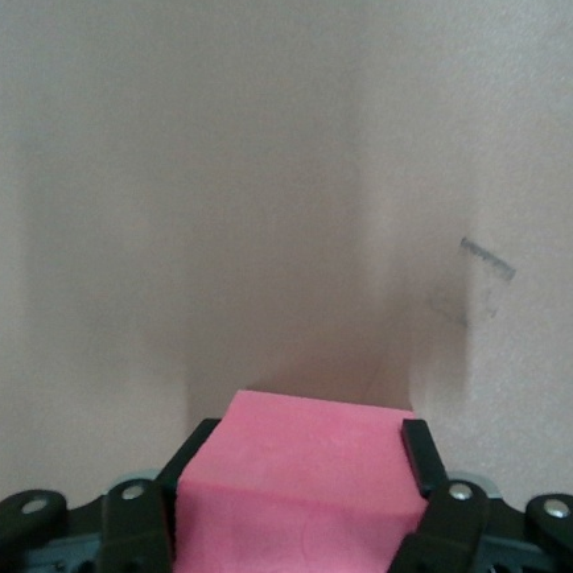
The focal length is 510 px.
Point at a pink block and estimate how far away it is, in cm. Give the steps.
Location: (297, 493)
Endpoints: (178, 487), (415, 487)
Apparent size = 415 − 178 = 237 px
Physical size ≈ 5.3 cm
Distance = focal length × physical size / apparent size = 510 × 5.3 / 237 = 11.4 cm
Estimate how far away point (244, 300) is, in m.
0.17
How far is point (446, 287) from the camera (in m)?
0.16
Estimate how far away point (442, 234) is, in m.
0.16
